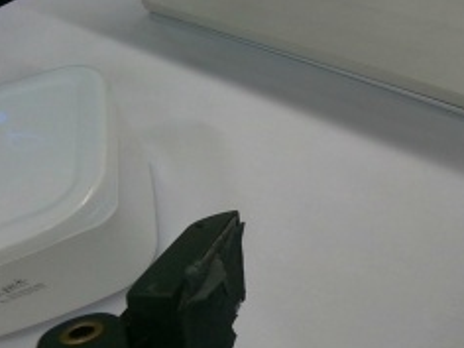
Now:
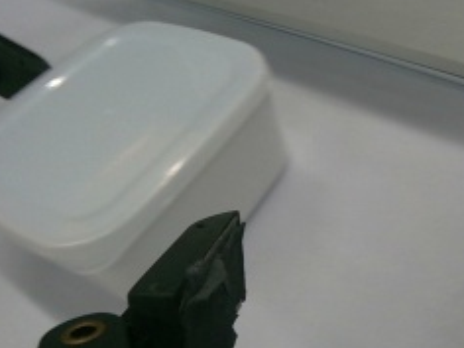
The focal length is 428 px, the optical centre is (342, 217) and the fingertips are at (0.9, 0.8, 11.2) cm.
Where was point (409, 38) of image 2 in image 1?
[404, 67]
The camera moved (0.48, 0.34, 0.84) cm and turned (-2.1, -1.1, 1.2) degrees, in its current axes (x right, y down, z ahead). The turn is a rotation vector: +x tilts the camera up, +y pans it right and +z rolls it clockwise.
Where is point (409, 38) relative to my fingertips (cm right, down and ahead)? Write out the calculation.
Same point in image 1: (404, 67)
Lens distortion: small, but the shift is too small to rely on once the turn is undone
Depth by eye: about 26.5 cm
Right of the camera = (x - centre x) * depth / focal length = (409 - 342) * 26.5 / 428 = 4.1 cm
Down from the camera = (y - centre y) * depth / focal length = (38 - 217) * 26.5 / 428 = -11.1 cm
From the fingertips = (right, down, depth) - fingertips = (4.1, -11.1, 26.5) - (0.9, 0.8, 11.2) = (3.2, -11.9, 15.3) cm
Would closing now pinch that exact spot? no
